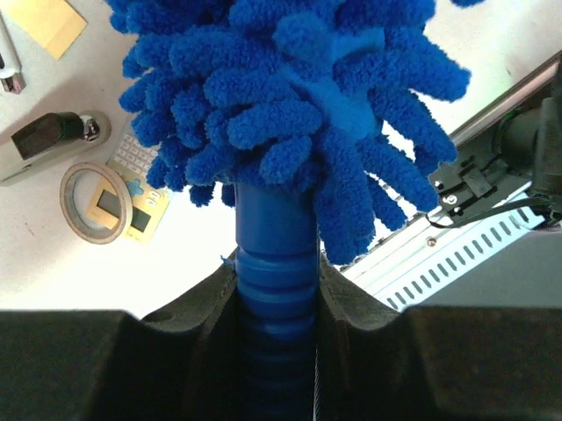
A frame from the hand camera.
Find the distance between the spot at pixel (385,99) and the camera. 0.092 metres.
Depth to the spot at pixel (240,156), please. 0.094 metres.
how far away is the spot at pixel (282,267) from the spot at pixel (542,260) 0.390 metres.
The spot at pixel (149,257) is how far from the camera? 0.402 metres.
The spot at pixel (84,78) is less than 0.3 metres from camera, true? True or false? False.
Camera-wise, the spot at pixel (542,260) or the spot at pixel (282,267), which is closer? The spot at pixel (282,267).
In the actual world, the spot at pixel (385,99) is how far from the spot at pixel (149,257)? 0.370 metres.
